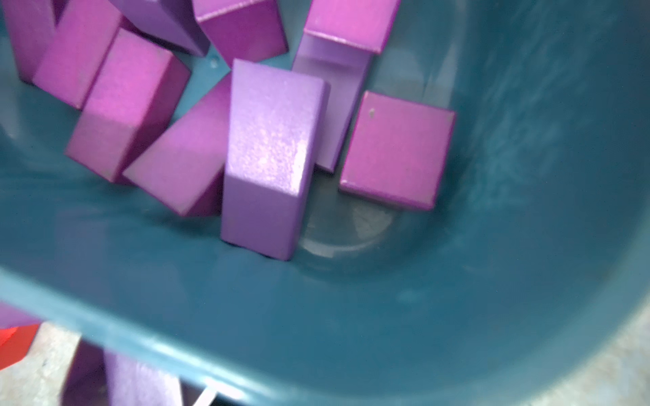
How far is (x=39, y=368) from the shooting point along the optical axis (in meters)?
0.10

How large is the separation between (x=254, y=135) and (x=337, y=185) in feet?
0.14

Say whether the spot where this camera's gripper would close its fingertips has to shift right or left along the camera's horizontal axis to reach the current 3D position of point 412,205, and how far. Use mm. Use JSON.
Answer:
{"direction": "right", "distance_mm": 34}

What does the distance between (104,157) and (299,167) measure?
92mm

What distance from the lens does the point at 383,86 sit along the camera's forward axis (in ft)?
0.32

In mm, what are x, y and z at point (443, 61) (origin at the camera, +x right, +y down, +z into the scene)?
(54, -53, 92)

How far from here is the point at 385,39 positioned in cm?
8.0

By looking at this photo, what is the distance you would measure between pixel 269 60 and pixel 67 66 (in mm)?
95

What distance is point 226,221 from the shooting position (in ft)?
0.31

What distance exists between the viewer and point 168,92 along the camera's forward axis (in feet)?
0.35

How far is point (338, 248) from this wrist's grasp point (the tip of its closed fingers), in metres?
0.03

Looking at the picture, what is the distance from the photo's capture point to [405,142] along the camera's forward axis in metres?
0.08

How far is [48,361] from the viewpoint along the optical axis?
10.4 cm

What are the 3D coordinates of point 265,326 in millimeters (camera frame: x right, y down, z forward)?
(-11, 28, 55)

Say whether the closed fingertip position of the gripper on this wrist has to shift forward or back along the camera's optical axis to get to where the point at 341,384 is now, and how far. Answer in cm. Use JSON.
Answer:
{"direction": "back", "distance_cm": 5.4}

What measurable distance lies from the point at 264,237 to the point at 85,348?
3.57 inches

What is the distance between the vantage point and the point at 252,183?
0.282ft

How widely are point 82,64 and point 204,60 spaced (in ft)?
0.18

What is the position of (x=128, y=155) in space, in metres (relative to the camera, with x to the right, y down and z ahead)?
(-0.083, -0.020, 0.104)

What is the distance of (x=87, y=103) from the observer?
0.351ft

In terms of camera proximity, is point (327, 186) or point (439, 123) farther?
point (327, 186)

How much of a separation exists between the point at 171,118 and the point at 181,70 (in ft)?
0.07

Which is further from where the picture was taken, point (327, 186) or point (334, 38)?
point (327, 186)

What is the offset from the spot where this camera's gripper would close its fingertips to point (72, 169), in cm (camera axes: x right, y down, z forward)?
(-11.3, -6.5, 1.2)
